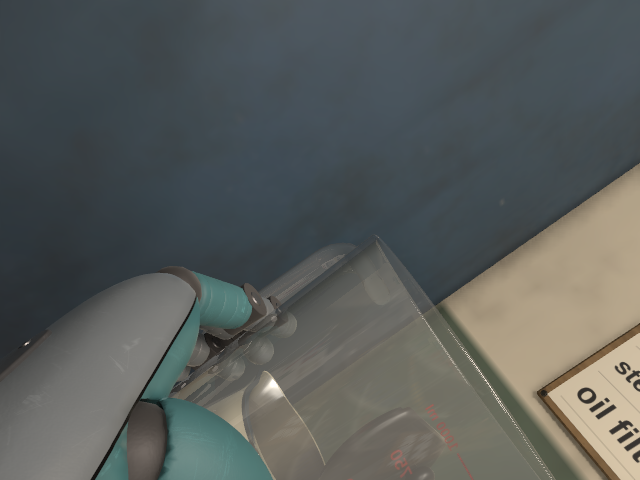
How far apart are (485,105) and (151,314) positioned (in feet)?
1.927

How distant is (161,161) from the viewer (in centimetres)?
46.9

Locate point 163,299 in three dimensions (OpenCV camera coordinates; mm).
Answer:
(-41, 16, 117)

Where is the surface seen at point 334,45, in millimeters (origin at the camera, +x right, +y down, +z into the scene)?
(15, -202, 463)

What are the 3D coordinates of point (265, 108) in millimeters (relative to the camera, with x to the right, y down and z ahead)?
(-58, -141, 477)

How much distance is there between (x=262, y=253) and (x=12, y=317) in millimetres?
302

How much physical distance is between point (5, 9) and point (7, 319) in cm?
34.4

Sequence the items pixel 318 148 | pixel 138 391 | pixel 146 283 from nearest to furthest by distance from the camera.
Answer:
pixel 138 391 < pixel 146 283 < pixel 318 148

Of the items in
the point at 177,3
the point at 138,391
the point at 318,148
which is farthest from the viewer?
the point at 318,148

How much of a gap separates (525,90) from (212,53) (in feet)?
1.396

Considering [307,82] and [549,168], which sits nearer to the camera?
[307,82]

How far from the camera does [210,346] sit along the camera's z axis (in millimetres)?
205

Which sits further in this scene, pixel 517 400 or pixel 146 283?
pixel 517 400

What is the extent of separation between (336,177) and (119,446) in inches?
20.11

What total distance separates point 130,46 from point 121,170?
125 mm

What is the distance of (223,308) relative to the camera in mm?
156

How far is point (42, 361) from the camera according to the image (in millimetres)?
87

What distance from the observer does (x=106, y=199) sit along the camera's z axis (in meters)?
0.472

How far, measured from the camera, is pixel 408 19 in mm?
476

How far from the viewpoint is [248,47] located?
1.413 ft

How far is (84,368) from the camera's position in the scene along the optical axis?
3.40 inches

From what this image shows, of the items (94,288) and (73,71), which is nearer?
(73,71)

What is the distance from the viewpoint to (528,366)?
735 millimetres
